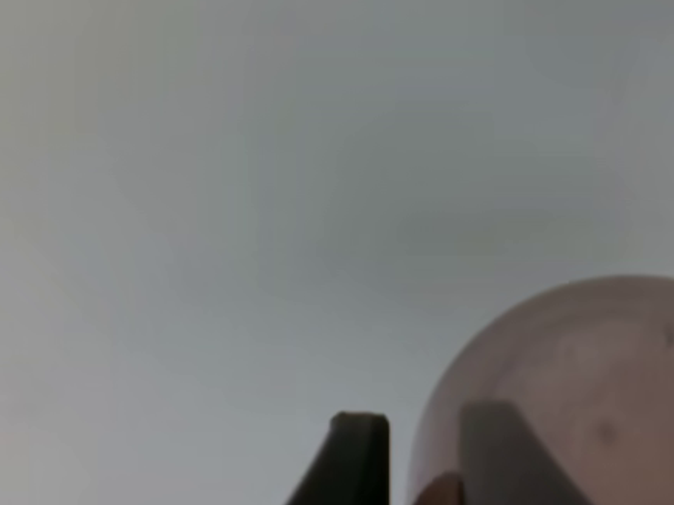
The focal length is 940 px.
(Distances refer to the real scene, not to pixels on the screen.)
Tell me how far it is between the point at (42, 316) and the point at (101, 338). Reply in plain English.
Straight-line distance, the point at (42, 316) to the point at (101, 338): 1.4 centimetres.

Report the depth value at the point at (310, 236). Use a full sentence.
The z-distance from the camera to the point at (310, 236) is 20.9 centimetres.

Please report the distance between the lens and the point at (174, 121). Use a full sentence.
Looking through the camera, the point at (174, 121) is about 20.8 centimetres away.

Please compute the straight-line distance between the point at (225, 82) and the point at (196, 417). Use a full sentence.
distance from the point at (225, 82) to the point at (196, 417) is roughly 7.6 centimetres

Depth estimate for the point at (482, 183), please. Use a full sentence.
The range from the camera to the point at (482, 183) is 20.2 centimetres.

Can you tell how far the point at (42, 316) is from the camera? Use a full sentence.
In this image, the depth of the point at (42, 316) is roughly 21.9 centimetres.

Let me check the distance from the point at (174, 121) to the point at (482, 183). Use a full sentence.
The actual distance between the point at (174, 121) and the point at (482, 183) is close to 6.9 centimetres.

